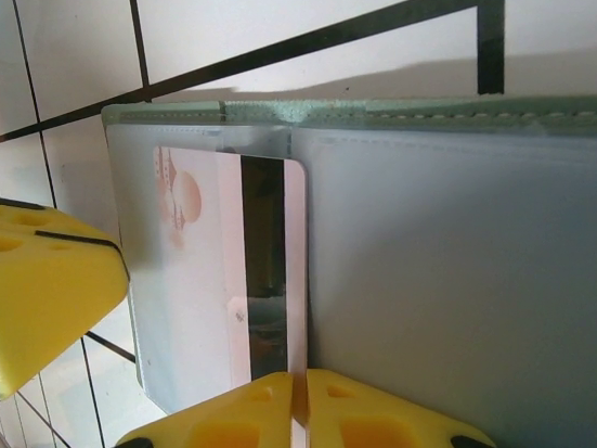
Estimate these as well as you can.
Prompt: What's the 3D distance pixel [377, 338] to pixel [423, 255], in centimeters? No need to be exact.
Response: 2 centimeters or so.

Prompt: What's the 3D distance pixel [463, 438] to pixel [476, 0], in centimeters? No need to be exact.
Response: 6 centimeters or so.

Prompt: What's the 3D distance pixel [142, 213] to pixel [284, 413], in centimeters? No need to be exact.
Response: 8 centimeters or so.

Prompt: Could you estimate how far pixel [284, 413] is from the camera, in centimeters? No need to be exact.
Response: Its depth is about 7 centimeters.

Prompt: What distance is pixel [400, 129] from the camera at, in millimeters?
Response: Approximately 67 millimeters.

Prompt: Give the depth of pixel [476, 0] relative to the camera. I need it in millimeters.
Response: I'd estimate 65 millimeters.

